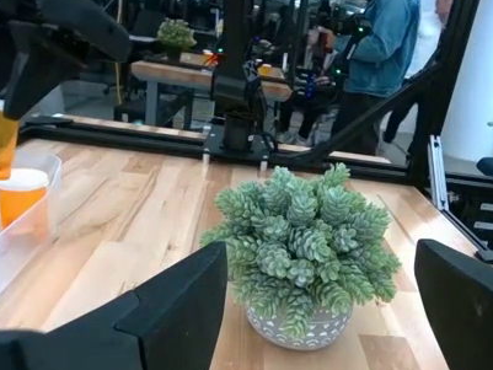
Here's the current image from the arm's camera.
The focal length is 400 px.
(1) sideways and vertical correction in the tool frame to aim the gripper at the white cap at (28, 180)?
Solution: Move 26 centimeters left and 7 centimeters down.
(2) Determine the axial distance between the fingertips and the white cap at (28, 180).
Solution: Estimated 26 centimeters.
